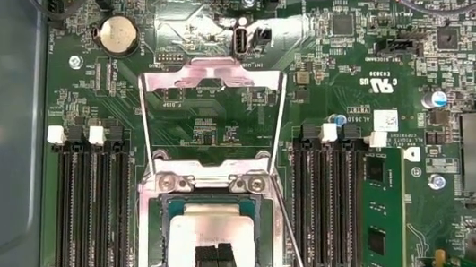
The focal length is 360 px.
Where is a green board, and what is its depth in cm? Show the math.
Pixel: (356, 57)
Edge pixels: (46, 155), (460, 156)
Size in the image = √((460 − 46)² + (156 − 155)²) = 414 px
True size ≈ 22.2 cm
Depth = focal length × true size ÷ size in the image = 360 × 22.2 ÷ 414 = 19.3 cm
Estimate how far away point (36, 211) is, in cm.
18.4
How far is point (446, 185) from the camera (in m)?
0.188
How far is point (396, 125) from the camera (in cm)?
19.1
